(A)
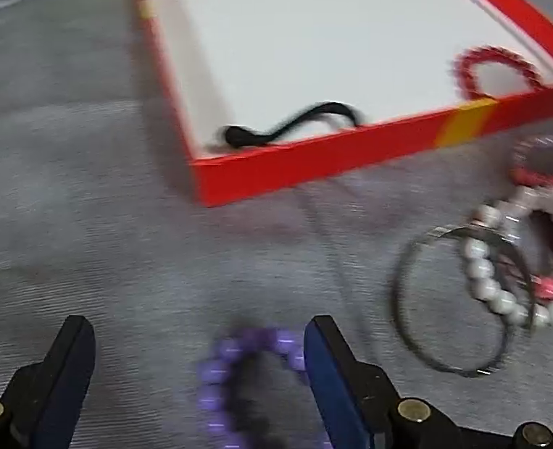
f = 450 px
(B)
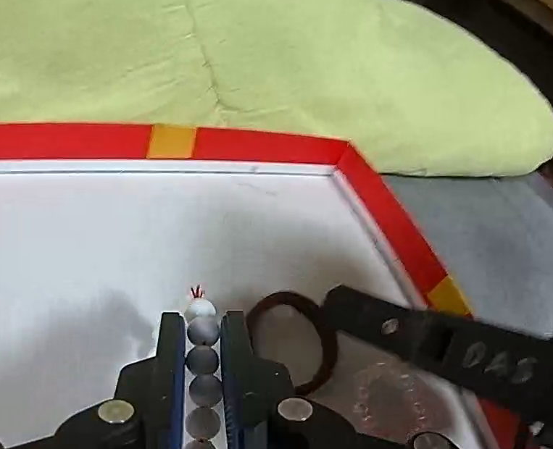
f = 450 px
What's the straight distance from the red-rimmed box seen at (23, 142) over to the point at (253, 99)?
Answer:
14.6 centimetres
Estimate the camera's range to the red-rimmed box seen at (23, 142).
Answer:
19.2 centimetres
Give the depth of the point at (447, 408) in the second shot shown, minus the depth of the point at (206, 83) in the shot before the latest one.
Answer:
-3.4 centimetres
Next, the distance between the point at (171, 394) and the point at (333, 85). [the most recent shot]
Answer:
25.5 centimetres
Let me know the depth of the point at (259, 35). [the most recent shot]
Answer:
26.3 centimetres
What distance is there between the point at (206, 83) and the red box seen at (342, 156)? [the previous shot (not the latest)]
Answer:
9.6 centimetres
